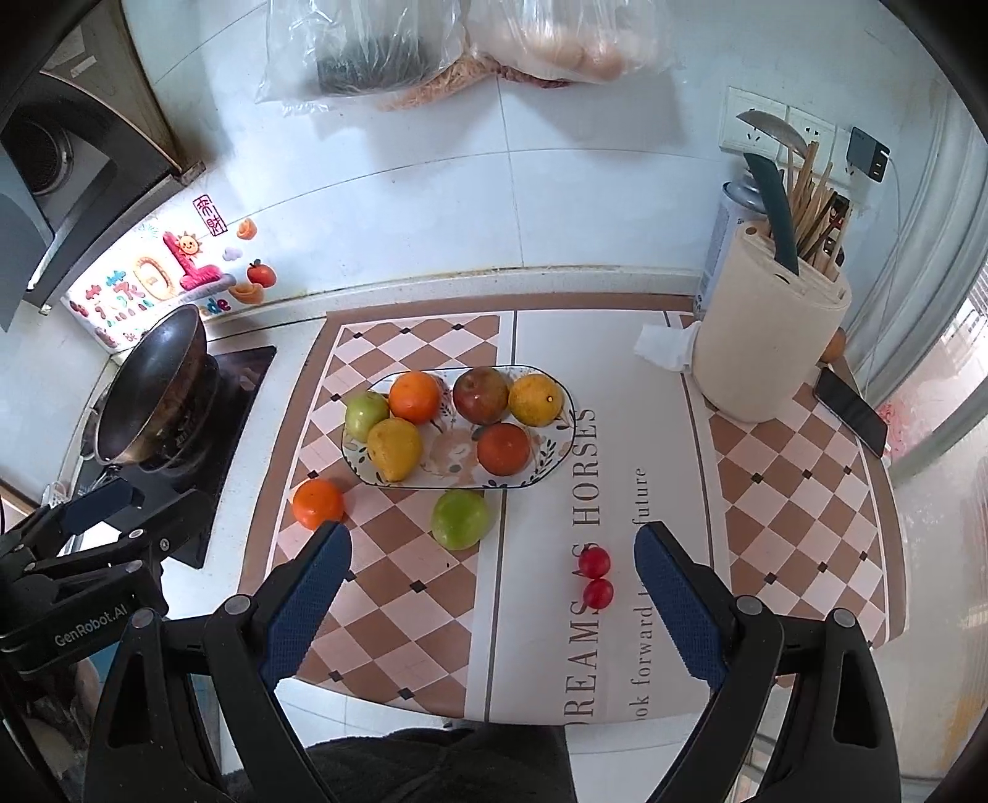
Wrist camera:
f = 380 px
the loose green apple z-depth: 35 cm.
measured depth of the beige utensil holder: 31 cm.
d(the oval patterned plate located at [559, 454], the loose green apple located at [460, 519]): 12 cm.
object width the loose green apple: 6 cm.
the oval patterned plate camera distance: 40 cm.
